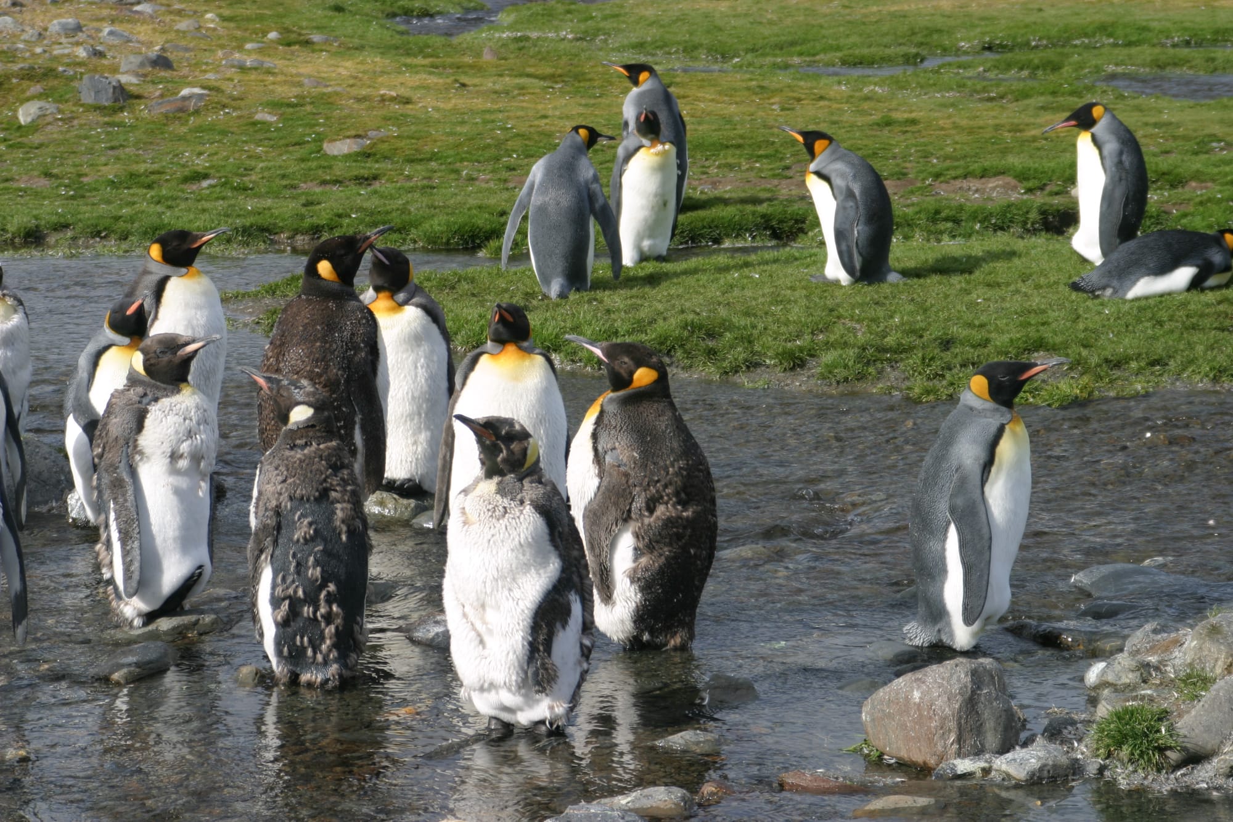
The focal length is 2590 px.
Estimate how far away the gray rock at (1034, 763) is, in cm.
810.2
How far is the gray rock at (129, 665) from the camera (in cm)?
999.2
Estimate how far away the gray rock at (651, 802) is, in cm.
765.6
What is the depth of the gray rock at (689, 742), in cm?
873.4
